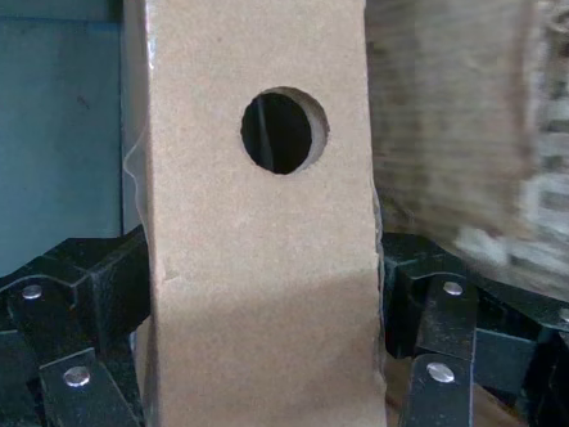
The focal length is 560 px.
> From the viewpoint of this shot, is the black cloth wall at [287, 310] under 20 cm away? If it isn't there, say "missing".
missing
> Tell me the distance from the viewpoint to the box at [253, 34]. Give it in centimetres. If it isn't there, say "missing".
about 11.8 cm
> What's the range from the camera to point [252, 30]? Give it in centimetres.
about 11.8 cm
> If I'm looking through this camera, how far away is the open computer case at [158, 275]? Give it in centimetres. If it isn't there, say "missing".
missing
